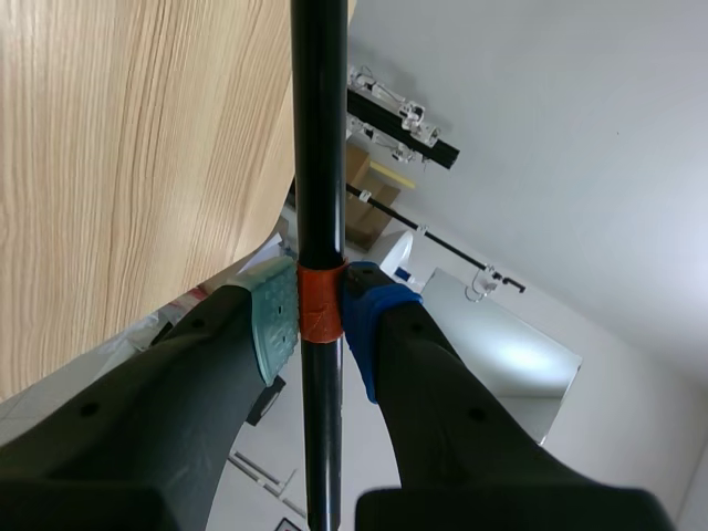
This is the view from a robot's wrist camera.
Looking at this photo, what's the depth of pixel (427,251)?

245 centimetres

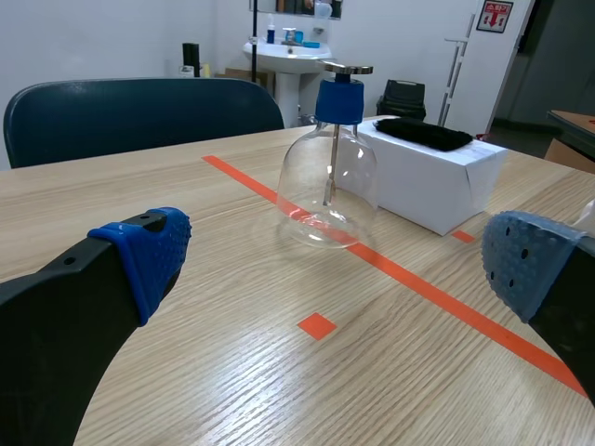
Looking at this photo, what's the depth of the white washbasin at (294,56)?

218 centimetres

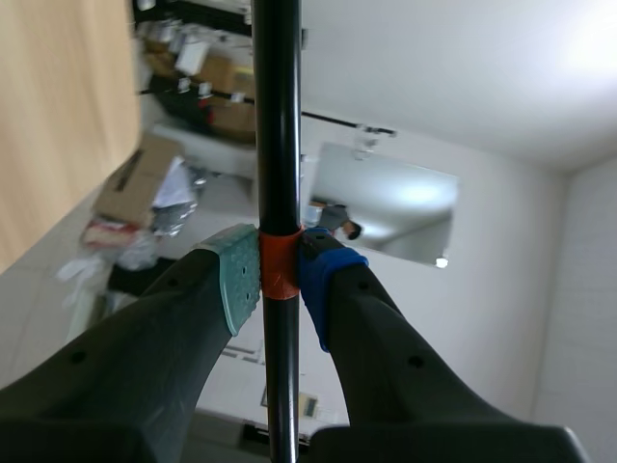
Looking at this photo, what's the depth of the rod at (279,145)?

9 centimetres

